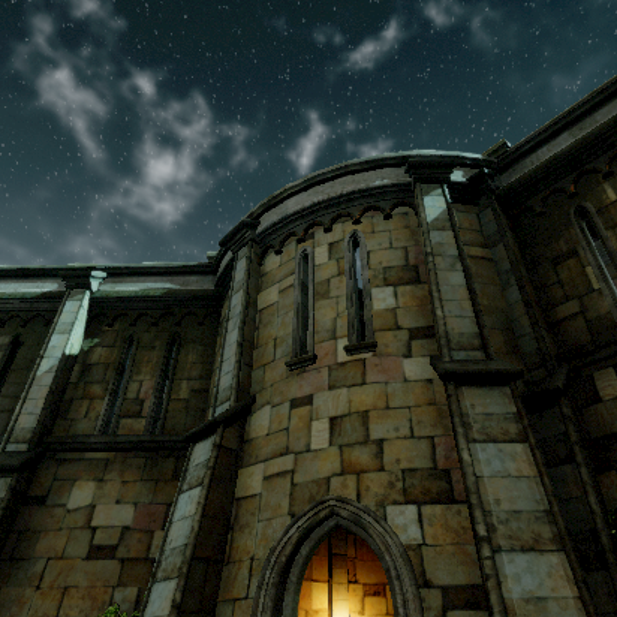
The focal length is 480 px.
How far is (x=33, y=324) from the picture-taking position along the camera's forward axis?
1137 centimetres

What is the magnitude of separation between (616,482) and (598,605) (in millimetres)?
1475

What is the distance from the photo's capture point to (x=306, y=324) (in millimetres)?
8394

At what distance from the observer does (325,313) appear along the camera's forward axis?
803cm

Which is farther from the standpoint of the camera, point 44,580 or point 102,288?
point 102,288

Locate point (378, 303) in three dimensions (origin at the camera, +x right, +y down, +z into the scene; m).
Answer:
(1.14, -0.09, 7.78)

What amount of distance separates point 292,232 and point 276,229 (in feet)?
1.56

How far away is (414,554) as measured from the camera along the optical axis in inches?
211

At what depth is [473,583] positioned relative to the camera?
507 centimetres

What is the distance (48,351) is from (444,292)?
8324 millimetres

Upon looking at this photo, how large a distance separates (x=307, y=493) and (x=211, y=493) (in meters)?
1.47

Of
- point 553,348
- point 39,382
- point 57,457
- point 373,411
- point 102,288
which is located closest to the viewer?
point 373,411

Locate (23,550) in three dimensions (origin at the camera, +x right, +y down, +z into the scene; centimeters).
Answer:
(-482, 409, 823)

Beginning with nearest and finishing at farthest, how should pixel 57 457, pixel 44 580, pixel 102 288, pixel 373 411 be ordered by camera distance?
pixel 373 411
pixel 44 580
pixel 57 457
pixel 102 288

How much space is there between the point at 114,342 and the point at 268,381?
481cm

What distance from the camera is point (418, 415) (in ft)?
21.2

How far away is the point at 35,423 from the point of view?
30.8 feet

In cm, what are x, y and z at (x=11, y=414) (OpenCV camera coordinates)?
(-610, 217, 999)

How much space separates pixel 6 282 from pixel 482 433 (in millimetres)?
11745

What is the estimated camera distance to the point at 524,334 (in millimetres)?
7152

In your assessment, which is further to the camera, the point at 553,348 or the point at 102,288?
the point at 102,288

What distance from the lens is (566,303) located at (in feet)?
24.0
